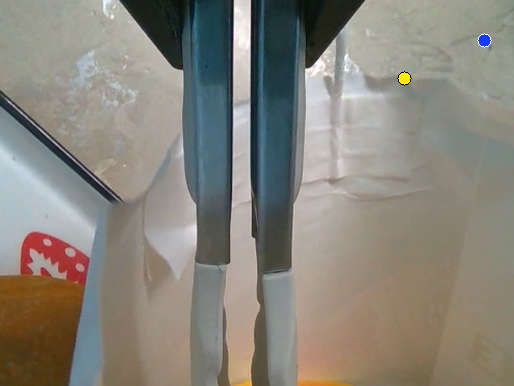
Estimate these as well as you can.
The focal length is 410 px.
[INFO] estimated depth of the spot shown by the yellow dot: 31cm
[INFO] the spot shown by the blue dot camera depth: 34cm
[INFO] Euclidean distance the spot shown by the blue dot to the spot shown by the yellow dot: 9cm
